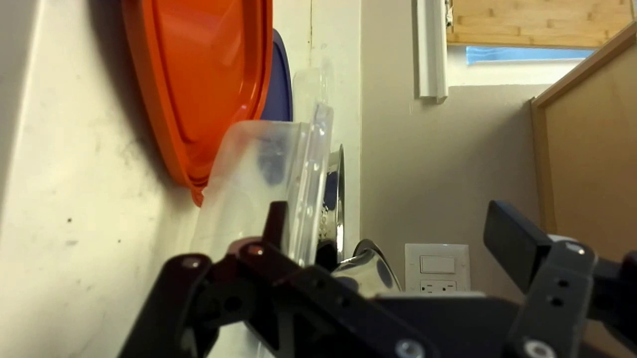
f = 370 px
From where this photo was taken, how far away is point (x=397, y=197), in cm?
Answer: 68.5 centimetres
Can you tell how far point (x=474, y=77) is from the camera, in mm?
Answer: 780 millimetres
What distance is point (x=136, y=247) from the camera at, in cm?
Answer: 17.6 centimetres
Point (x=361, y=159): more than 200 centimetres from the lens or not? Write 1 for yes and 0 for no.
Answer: 0
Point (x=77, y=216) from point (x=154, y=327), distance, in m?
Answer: 0.082 metres
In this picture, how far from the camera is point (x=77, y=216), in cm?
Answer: 14.1 centimetres
